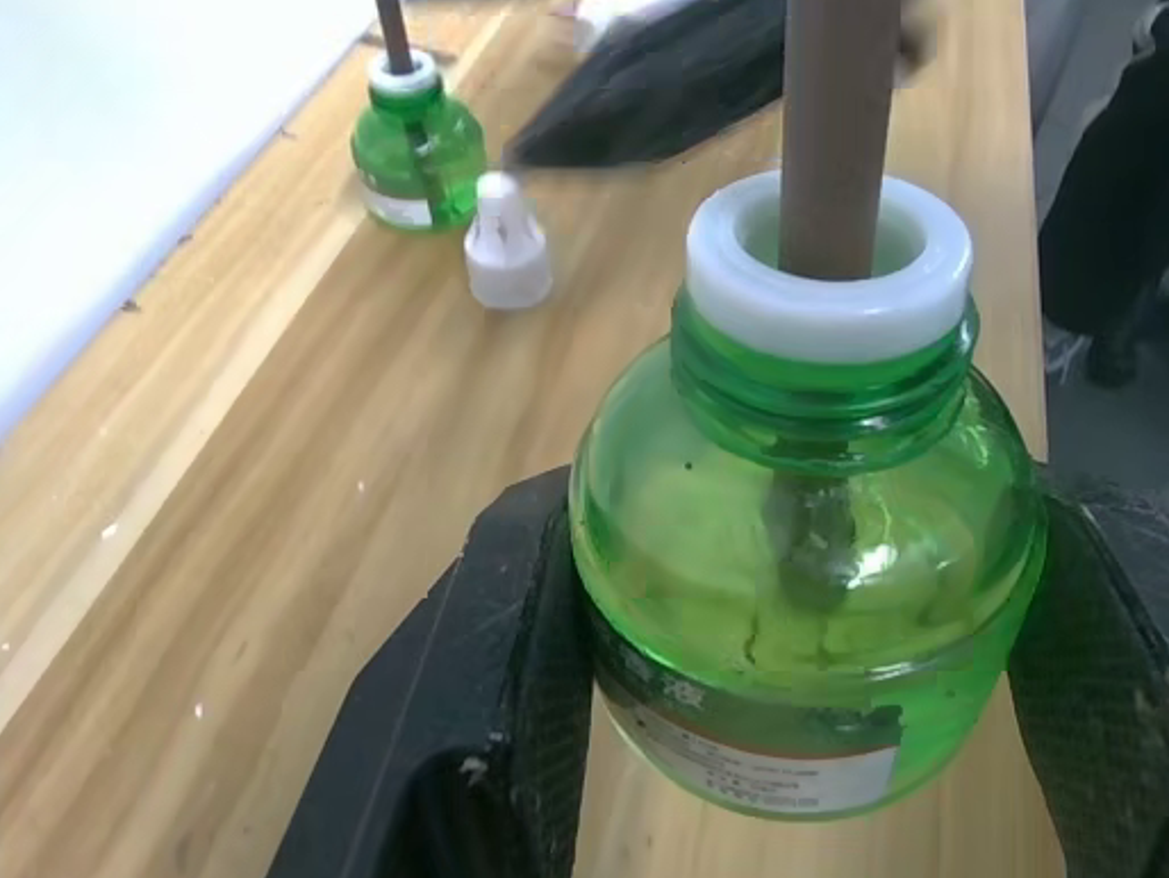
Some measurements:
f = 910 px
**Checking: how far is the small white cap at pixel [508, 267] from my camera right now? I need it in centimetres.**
Its depth is about 28.8 centimetres.

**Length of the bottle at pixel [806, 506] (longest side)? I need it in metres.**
It's about 0.059 metres long.

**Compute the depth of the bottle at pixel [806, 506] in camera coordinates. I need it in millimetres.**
The bottle at pixel [806, 506] sits about 68 millimetres away.

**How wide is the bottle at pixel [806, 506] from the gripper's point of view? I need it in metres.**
It's about 0.039 metres across.

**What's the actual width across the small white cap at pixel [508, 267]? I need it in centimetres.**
Close to 2.6 centimetres.

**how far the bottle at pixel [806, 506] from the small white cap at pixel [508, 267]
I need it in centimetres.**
roughly 23.7 centimetres

